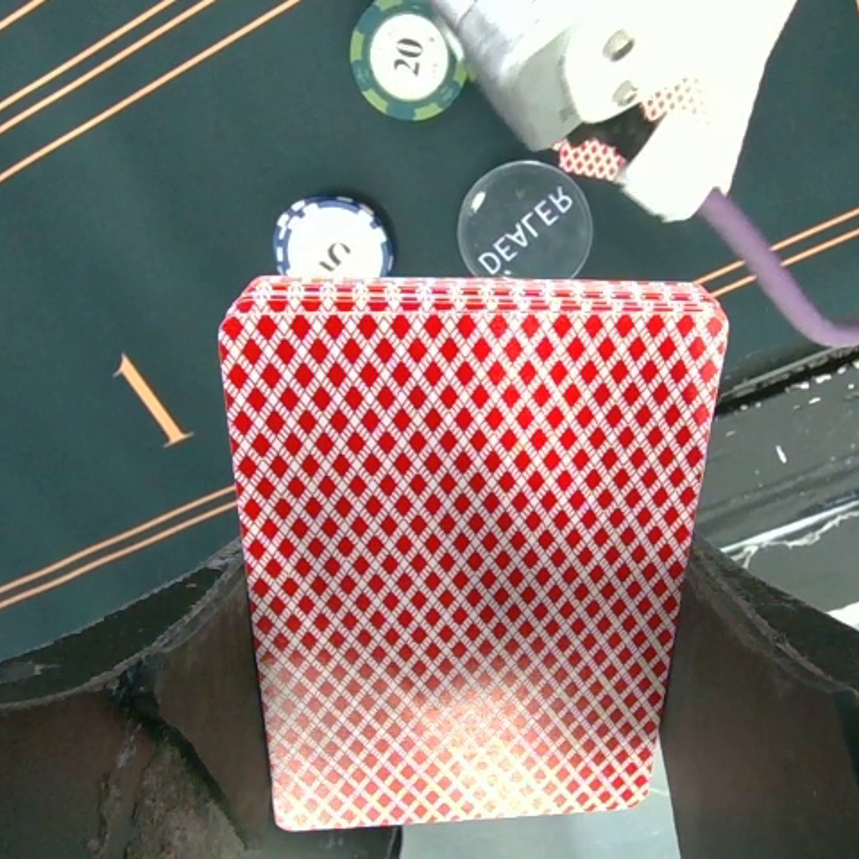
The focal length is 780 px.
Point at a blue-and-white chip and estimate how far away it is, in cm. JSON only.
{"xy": [331, 242], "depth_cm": 28.4}
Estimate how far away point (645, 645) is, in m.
0.115
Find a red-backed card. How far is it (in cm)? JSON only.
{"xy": [469, 416], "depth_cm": 9.7}
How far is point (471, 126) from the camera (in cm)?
27.6
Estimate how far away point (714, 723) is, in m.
0.101
